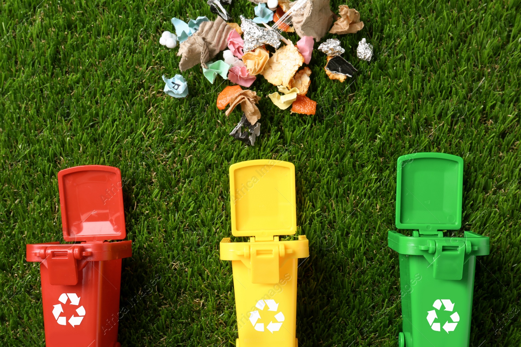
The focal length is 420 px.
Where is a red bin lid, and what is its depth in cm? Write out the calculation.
Position in the image: (91, 203)
Edges: (84, 165), (99, 240)
Size in the image = √((99 − 84)² + (240 − 165)²) = 76 px
True size ≈ 4.8 cm
Depth = focal length × true size ÷ size in the image = 420 × 4.8 ÷ 76 = 26.5 cm
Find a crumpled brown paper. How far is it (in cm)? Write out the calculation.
Position in the image: (204, 44)
Edges: (179, 66), (226, 24)
Size in the image = √((226 − 179)² + (66 − 24)²) = 63 px
True size ≈ 4.0 cm
Depth = focal length × true size ÷ size in the image = 420 × 4.0 ÷ 63 = 26.7 cm
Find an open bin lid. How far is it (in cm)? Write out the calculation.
Position in the image: (263, 198)
Edges: (261, 159), (265, 236)
Size in the image = √((265 − 261)² + (236 − 159)²) = 77 px
True size ≈ 4.6 cm
Depth = focal length × true size ÷ size in the image = 420 × 4.6 ÷ 77 = 25.1 cm
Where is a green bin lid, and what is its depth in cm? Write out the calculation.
Position in the image: (429, 191)
Edges: (425, 230), (433, 153)
Size in the image = √((433 − 425)² + (230 − 153)²) = 77 px
True size ≈ 4.7 cm
Depth = focal length × true size ÷ size in the image = 420 × 4.7 ÷ 77 = 25.6 cm
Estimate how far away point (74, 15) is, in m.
0.28
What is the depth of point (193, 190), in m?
0.27
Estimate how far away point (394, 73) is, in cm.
26.6
